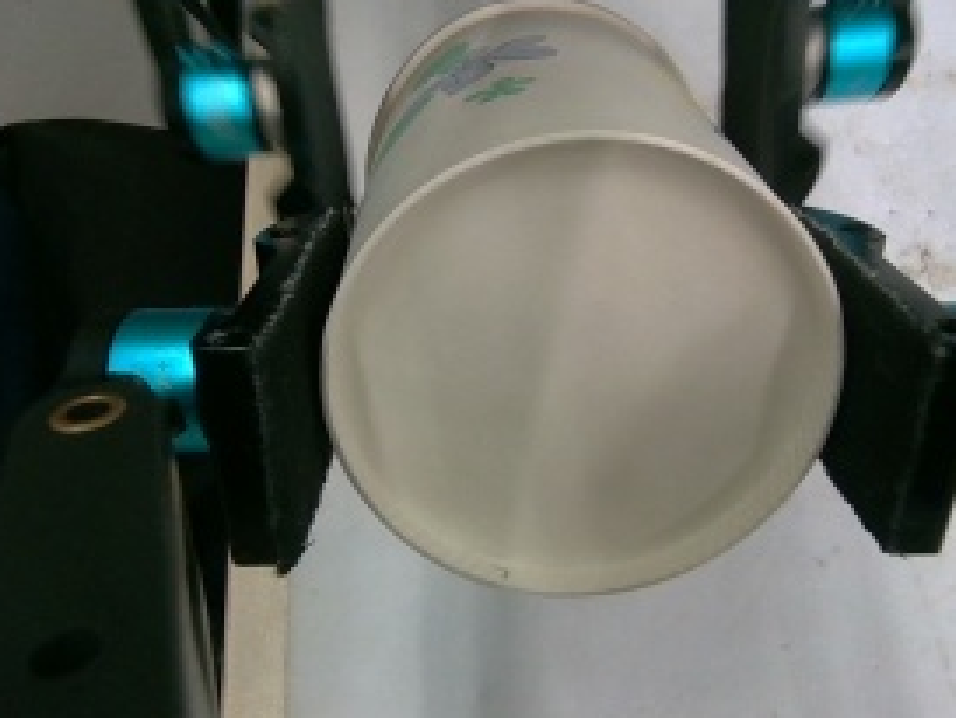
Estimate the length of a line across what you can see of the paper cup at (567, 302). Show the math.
True size: about 5.3 cm
Opposite edges: (351, 475), (743, 163)
Size in the image = sqrt((743 - 351)^2 + (475 - 163)^2) = 501 px
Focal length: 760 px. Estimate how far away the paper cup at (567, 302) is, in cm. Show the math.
Depth = focal length * true size / size in the image = 760 * 5.3 / 501 = 8.0 cm
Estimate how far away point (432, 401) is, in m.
0.084
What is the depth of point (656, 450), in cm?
8.7
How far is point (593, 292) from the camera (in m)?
0.079
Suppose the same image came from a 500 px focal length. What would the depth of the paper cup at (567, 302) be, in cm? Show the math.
Depth = focal length * true size / size in the image = 500 * 5.3 / 501 = 5.3 cm
